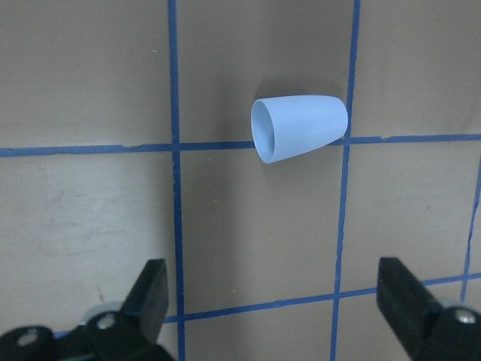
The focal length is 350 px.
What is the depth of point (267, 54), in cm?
44.9
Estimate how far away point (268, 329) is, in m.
0.53
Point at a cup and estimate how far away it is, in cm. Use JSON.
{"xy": [291, 125], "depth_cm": 40.0}
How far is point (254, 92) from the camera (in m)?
0.46
